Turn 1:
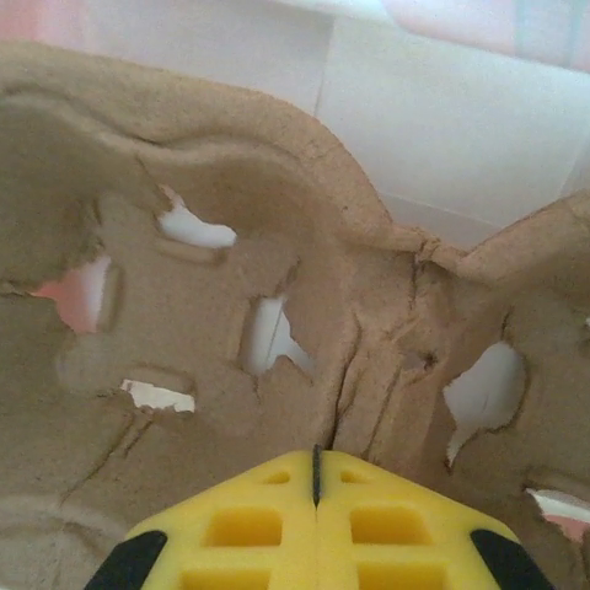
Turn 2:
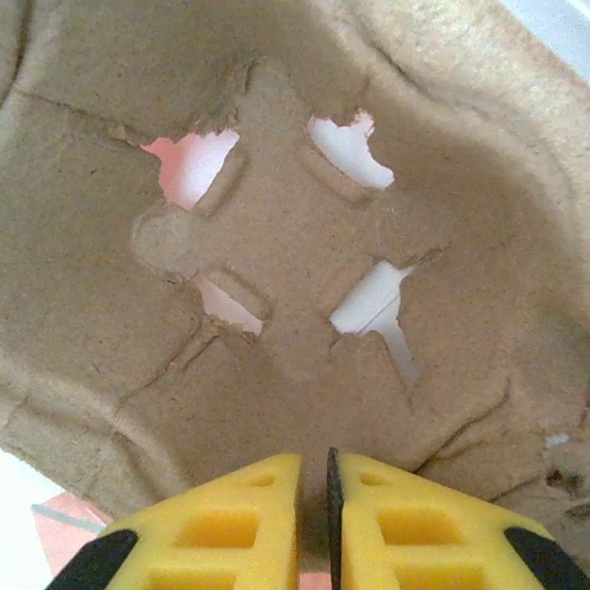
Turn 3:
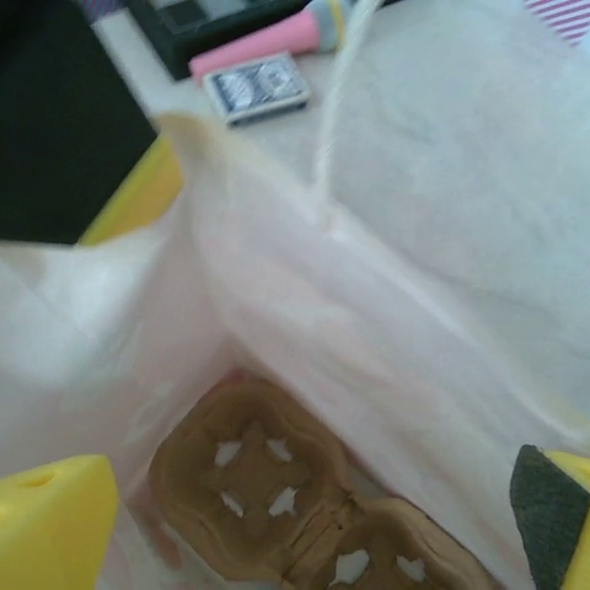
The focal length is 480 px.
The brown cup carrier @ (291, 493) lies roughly 26.3 cm from the fingertips.
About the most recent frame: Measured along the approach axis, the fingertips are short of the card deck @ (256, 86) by 44.3 cm.
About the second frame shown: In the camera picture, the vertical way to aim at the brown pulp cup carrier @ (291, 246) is up.
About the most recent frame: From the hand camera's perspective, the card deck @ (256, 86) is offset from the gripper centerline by 4.9 cm up.
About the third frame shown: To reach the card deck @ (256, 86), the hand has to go left.
